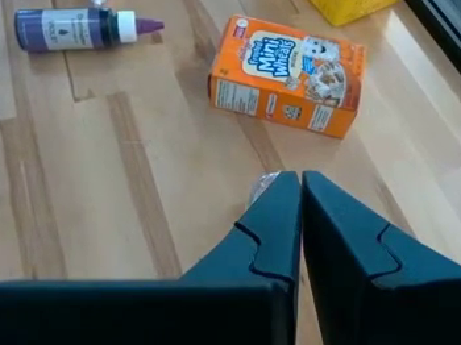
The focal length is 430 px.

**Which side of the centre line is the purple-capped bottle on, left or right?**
Left

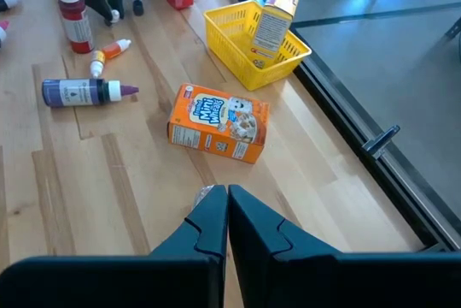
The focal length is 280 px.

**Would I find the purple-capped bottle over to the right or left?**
Left

